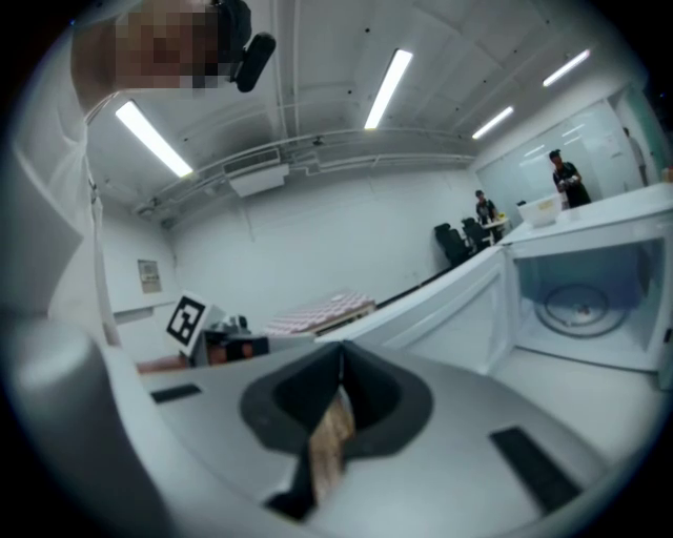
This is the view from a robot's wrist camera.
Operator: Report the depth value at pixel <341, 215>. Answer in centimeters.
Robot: 303.3 cm
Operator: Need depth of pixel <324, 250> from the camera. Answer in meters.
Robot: 2.916 m
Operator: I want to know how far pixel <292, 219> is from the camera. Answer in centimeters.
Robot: 287.6 cm
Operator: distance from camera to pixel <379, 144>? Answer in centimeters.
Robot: 307.3 cm
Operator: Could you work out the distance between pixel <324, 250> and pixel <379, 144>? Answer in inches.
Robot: 109.1 in
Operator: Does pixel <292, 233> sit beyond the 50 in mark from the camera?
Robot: yes
